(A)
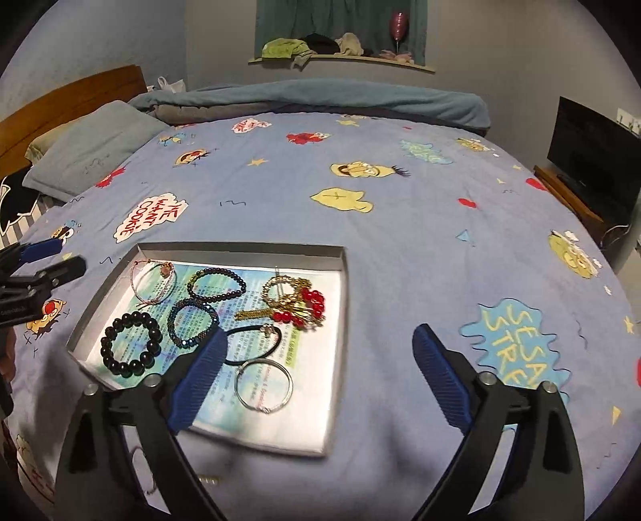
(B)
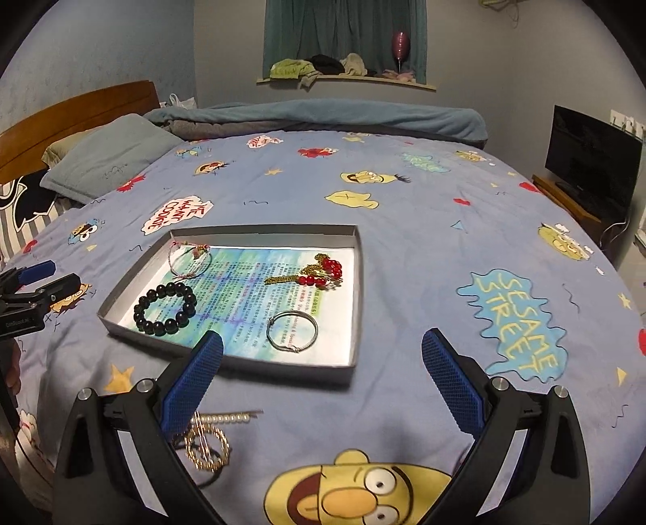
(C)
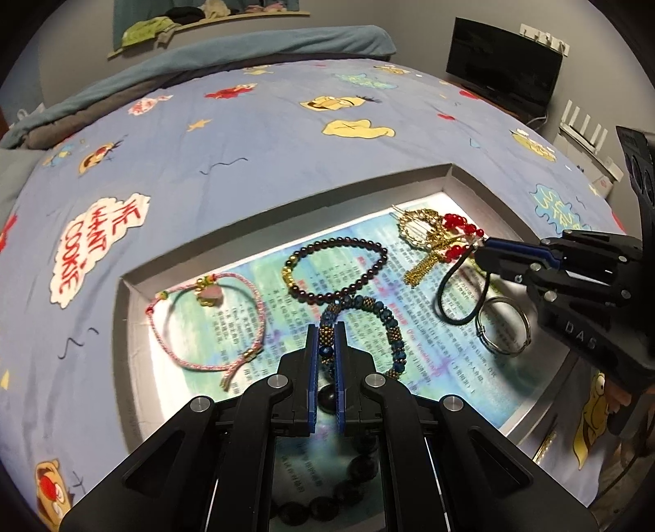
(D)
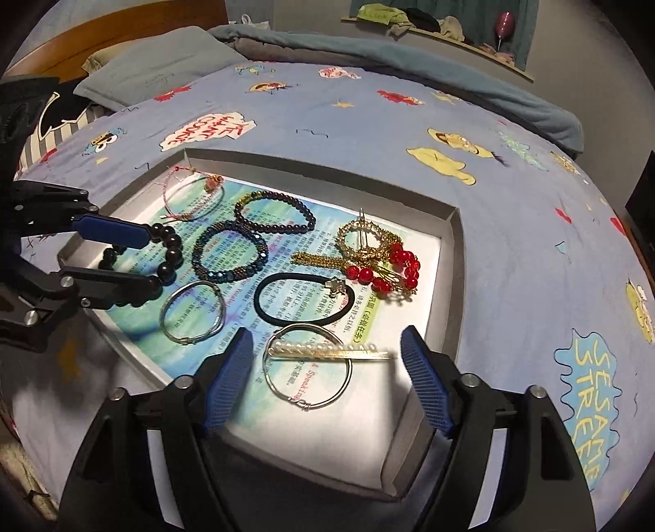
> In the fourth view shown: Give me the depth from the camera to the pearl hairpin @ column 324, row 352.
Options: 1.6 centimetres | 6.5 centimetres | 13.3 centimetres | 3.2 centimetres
13.3 centimetres
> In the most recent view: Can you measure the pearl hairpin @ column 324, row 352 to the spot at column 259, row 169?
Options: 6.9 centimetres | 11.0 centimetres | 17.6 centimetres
17.6 centimetres
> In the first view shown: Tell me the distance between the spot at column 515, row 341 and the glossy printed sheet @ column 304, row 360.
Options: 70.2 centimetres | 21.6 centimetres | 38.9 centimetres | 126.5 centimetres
21.6 centimetres
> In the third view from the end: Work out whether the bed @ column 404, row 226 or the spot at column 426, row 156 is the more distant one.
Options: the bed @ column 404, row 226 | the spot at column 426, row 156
the spot at column 426, row 156
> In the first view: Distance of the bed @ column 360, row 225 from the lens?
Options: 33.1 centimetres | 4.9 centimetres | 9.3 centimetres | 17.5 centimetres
33.1 centimetres
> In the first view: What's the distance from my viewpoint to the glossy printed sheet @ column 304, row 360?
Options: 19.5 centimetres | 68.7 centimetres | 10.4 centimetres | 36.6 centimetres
19.5 centimetres
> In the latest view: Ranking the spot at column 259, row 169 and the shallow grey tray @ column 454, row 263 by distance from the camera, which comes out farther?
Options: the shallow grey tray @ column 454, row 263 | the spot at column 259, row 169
the spot at column 259, row 169
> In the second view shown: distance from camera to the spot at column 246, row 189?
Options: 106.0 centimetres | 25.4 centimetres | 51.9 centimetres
51.9 centimetres
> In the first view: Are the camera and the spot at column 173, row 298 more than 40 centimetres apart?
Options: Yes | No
No
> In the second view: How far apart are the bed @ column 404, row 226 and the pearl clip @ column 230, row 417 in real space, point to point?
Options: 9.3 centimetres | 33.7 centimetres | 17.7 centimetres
33.7 centimetres
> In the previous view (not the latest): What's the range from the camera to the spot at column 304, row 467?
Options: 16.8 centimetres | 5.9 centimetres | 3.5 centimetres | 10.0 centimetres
10.0 centimetres
